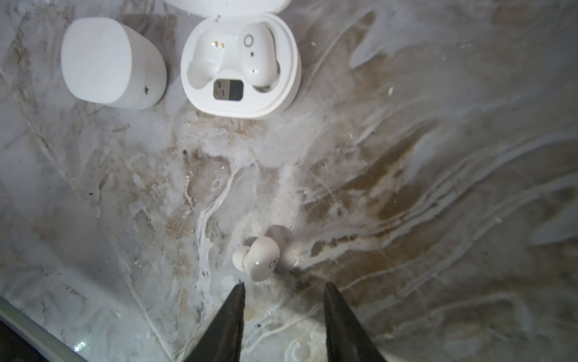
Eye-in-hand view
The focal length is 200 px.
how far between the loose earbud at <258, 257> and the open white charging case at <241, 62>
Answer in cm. 8.1 cm
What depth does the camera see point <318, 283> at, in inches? 4.1 in
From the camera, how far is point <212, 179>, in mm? 120 mm
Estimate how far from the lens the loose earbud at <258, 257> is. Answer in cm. 9.8 cm
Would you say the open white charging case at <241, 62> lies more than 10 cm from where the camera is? no
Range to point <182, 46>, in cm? 11.8 cm
